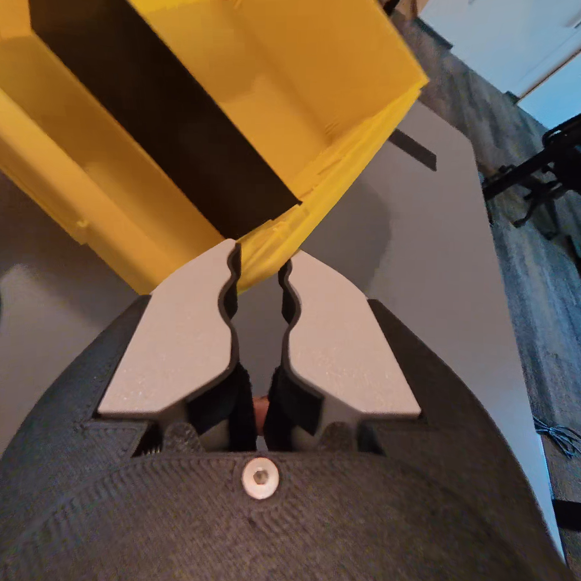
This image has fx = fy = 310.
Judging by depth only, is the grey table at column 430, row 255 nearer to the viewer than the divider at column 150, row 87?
No
